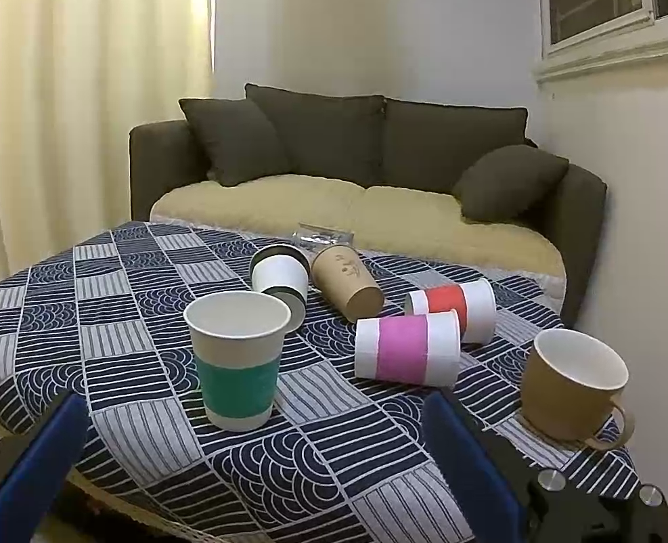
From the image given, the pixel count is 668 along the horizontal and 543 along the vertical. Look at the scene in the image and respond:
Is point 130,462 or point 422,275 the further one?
point 422,275

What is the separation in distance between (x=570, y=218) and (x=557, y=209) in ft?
0.180

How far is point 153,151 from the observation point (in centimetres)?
111.2

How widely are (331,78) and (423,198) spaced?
2.178 feet

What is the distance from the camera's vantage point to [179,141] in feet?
3.862

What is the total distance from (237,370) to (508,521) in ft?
0.746

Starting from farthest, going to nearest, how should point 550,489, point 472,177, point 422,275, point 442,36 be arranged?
point 442,36, point 472,177, point 422,275, point 550,489

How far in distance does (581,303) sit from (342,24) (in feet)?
4.399

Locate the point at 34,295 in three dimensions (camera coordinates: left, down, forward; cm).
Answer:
(39.4, 3.1, 44.7)

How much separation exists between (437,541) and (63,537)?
62.5 cm

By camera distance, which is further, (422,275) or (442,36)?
(442,36)

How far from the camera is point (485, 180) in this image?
1.130 m

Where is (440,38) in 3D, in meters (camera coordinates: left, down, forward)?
(-0.467, -0.913, 1.440)

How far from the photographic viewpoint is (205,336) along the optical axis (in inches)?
10.24

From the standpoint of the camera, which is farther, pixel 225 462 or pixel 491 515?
pixel 225 462

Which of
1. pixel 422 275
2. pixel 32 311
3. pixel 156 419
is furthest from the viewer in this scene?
pixel 422 275

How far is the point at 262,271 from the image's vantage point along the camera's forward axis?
46.5 cm

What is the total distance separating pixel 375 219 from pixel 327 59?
87.4 cm

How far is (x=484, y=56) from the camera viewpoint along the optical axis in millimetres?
1431

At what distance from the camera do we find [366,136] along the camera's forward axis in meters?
1.481

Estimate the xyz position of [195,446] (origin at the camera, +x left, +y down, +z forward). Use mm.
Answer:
(99, 131, 277)

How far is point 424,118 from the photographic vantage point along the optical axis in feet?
4.663

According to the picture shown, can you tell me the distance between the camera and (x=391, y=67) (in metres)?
1.517
